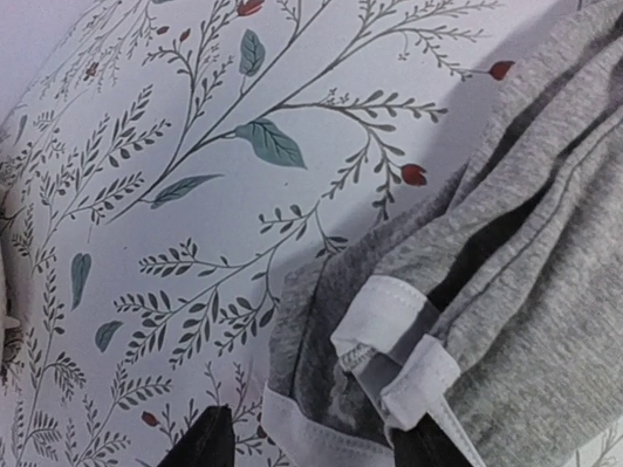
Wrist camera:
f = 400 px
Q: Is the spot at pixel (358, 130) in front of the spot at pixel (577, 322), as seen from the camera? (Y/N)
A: N
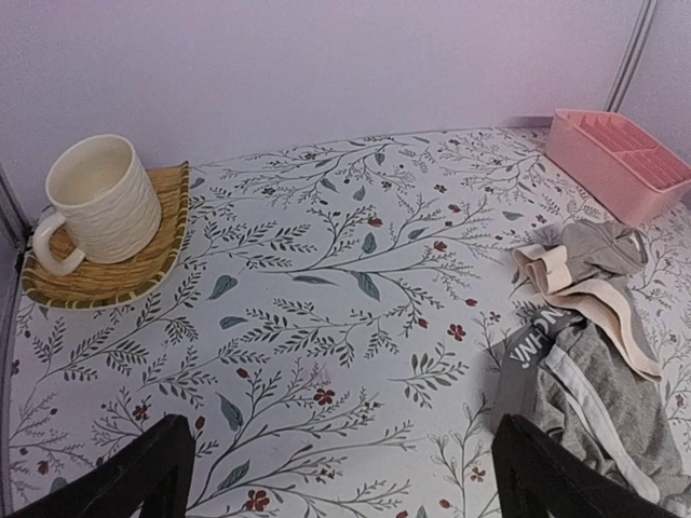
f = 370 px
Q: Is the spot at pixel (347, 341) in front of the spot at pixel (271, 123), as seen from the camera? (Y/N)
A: Y
